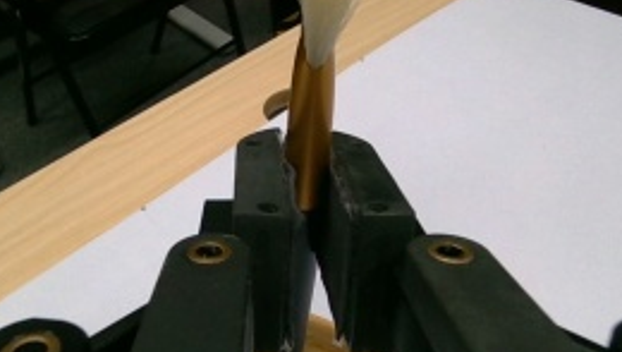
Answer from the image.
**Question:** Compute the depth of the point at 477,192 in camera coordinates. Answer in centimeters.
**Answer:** 32.0 cm

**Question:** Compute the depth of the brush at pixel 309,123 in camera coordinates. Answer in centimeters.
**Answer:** 9.5 cm

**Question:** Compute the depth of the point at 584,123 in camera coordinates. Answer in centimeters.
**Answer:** 36.2 cm

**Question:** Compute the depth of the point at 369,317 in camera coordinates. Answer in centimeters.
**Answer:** 8.7 cm

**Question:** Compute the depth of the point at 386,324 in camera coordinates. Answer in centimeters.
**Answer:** 8.8 cm

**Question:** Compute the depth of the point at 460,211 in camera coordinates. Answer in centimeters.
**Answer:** 30.9 cm

